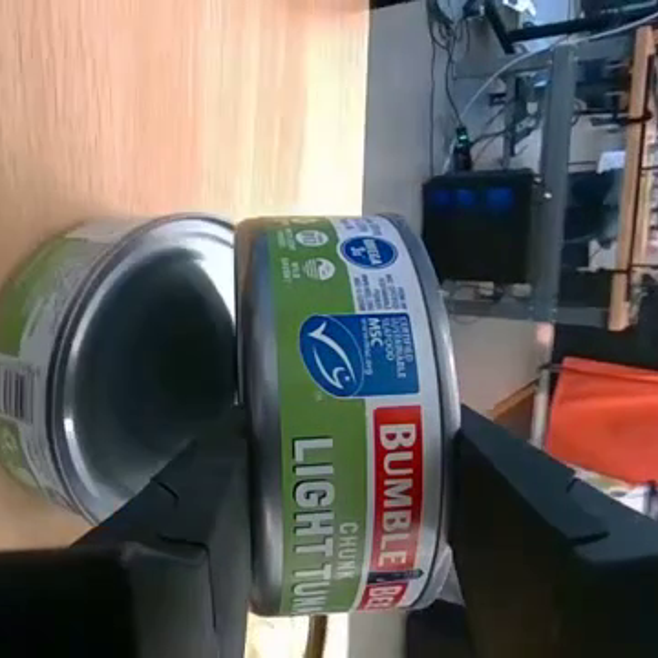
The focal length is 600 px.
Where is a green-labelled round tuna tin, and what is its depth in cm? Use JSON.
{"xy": [348, 368], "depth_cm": 9.0}
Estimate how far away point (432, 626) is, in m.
3.021
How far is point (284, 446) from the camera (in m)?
0.087
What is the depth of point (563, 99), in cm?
264.3
